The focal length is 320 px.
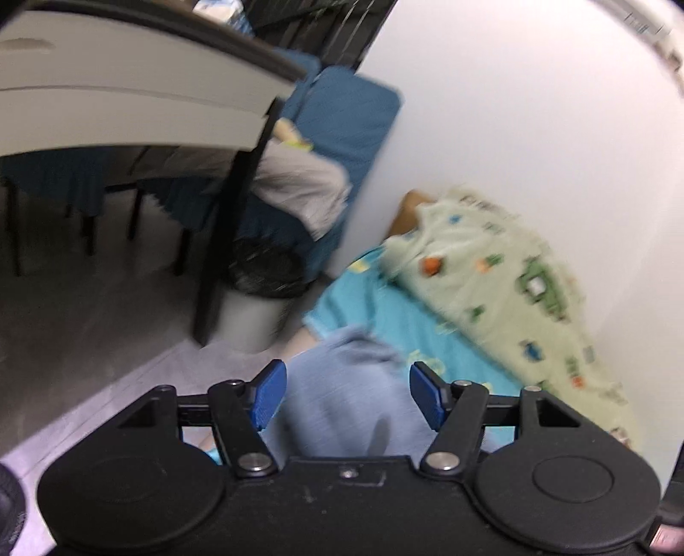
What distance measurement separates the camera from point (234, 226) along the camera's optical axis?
0.655m

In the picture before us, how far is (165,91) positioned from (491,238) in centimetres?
75.1

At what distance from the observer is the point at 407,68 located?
0.993m

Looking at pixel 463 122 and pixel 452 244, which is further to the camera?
pixel 463 122

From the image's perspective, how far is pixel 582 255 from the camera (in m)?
1.049

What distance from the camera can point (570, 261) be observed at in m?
1.072

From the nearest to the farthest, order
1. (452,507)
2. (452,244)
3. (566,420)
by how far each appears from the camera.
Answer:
(452,507)
(566,420)
(452,244)

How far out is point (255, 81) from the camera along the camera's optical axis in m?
0.417

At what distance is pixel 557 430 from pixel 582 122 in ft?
4.536

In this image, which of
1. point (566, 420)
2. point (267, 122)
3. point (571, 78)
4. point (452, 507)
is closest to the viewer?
point (452, 507)

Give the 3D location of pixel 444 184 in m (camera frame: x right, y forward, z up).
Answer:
(0.352, 1.115, 0.411)

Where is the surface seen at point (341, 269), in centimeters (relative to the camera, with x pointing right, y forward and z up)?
(-3.8, 132.9, 10.0)

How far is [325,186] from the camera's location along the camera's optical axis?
2.581 feet

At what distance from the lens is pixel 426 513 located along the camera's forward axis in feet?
0.147

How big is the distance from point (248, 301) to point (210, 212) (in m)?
0.347

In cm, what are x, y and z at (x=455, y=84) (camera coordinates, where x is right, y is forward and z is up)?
(39.5, 97.0, 79.3)

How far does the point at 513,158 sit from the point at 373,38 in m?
0.745

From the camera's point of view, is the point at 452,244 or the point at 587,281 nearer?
the point at 452,244

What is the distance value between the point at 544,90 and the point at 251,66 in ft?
3.684

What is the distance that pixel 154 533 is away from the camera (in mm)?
33

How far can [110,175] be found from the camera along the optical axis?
0.836 m

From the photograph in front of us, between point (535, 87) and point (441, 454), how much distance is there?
53.50 inches

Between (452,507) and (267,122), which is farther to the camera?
(267,122)
